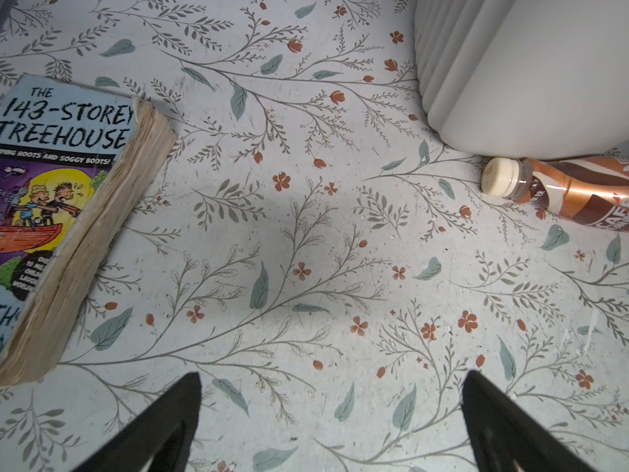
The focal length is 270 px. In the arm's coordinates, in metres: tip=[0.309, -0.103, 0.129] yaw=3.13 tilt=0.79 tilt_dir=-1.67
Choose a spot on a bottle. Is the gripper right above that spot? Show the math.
Bottle: pixel (606, 196)
Going straight down, the gripper lands at: (314, 358)
Error right in the picture ≈ 0.233 m
Error up in the picture ≈ 0.114 m
Picture right, in the arm's axes = (cos(yaw), sin(yaw)) = (cos(3.13), sin(3.13)) = (-1.000, 0.012)
Picture up, in the arm's axes = (-sin(yaw), cos(yaw)) = (-0.012, -1.000)
Move = error right × picture right + error up × picture up = 0.233 × (-1.000, 0.012) + 0.114 × (-0.012, -1.000) = (-0.234, -0.111) m
Goal = tip + move = (0.309, -0.103) + (-0.234, -0.111) = (0.075, -0.214) m
Length of the move = √((-0.234)² + (-0.111)²) = 0.259 m
Lined up (within 0.02 m)? 0.259 ≥ 0.02, so no
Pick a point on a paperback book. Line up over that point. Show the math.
Paperback book: pixel (43, 212)
Going straight down, the gripper lands at: (314, 358)
Error right in the picture ≈ -0.194 m
Error up in the picture ≈ 0.095 m
Picture right, in the arm's axes = (cos(yaw), sin(yaw)) = (cos(3.13), sin(3.13)) = (-1.000, 0.012)
Picture up, in the arm's axes = (-sin(yaw), cos(yaw)) = (-0.012, -1.000)
Move = error right × picture right + error up × picture up = -0.194 × (-1.000, 0.012) + 0.095 × (-0.012, -1.000) = (0.193, -0.097) m
Goal = tip + move = (0.309, -0.103) + (0.193, -0.097) = (0.502, -0.200) m
Length of the move = √(0.193² + (-0.097)²) = 0.216 m
Lined up to begin with (within 0.02 m)? 0.216 ≥ 0.02, so no
